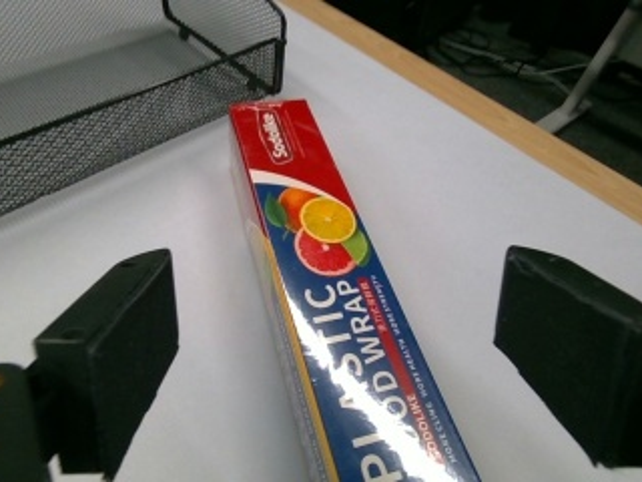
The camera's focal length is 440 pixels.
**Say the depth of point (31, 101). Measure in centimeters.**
It's roughly 33.9 cm from the lens.

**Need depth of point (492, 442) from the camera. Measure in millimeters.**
Roughly 226 mm.

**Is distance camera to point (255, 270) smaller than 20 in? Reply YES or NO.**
YES.

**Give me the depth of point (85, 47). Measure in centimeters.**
I'd estimate 39.6 cm.

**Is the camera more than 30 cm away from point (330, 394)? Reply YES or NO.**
NO.

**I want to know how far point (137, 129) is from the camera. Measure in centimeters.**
It's about 28.6 cm away.

